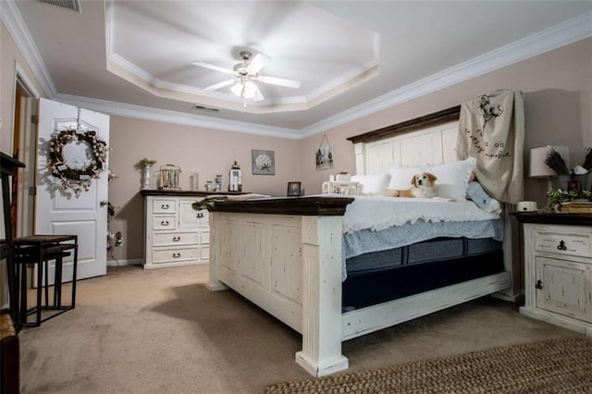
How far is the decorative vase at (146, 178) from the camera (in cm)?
447.7
